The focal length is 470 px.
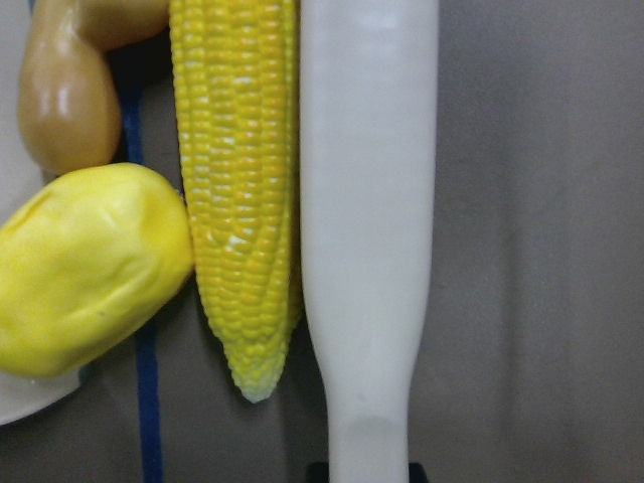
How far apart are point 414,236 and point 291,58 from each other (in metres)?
0.069

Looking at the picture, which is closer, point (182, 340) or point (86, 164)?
point (86, 164)

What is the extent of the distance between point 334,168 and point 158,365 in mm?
147

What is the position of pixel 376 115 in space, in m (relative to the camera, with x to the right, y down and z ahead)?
(0.012, -0.029, 0.109)

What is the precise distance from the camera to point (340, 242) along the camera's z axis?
113 mm

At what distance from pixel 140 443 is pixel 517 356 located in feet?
0.578

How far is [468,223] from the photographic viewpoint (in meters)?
0.194

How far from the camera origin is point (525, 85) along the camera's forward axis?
0.608 ft

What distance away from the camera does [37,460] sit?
22.1 cm

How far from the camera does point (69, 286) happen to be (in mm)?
152

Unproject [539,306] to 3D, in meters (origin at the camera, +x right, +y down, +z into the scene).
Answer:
(0.092, 0.028, 0.197)

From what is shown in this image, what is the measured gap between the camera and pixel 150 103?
7.68 inches

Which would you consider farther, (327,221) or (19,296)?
(19,296)

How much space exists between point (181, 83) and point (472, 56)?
11.3cm

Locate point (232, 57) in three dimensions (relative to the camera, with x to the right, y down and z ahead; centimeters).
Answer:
(-2.7, -5.5, 14.1)

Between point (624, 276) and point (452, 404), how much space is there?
9.0 cm

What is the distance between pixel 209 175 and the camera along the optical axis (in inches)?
5.99

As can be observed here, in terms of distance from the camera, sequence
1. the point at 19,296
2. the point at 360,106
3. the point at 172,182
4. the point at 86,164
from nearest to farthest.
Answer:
the point at 360,106, the point at 19,296, the point at 86,164, the point at 172,182

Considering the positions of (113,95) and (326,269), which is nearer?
(326,269)

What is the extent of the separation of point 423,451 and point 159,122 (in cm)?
18.4

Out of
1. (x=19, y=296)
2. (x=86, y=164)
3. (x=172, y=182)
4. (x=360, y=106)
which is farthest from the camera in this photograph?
(x=172, y=182)

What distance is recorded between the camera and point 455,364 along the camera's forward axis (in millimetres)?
203

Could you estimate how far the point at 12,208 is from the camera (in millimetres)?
203
